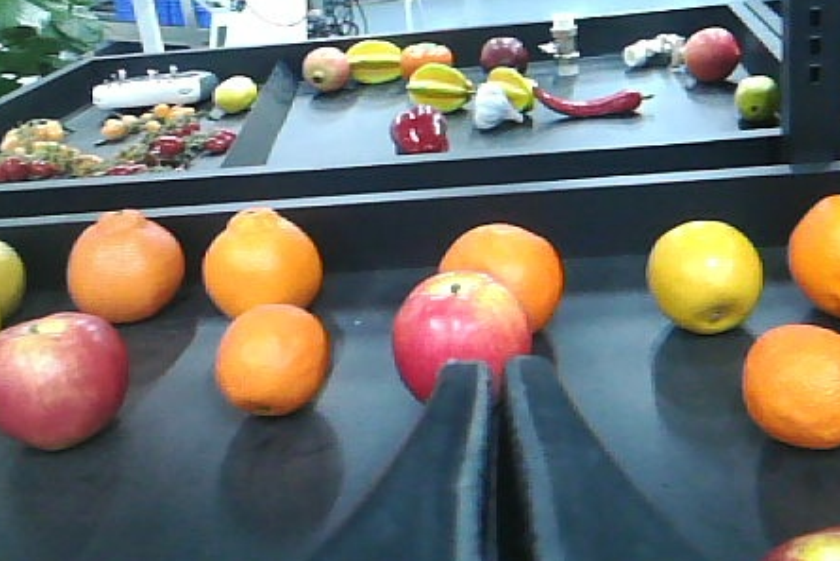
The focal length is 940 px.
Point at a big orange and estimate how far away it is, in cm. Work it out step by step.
Location: (504, 269)
Endpoints: (461, 235), (560, 300)
Size in pixels = √((560 − 461)² + (300 − 235)²) = 118 px
Actual size ≈ 9.1 cm
Depth = focal length × actual size / size in pixels = 940 × 9.1 / 118 = 72.5 cm
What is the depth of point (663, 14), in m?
1.561
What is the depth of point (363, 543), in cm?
7.7
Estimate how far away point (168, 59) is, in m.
1.679
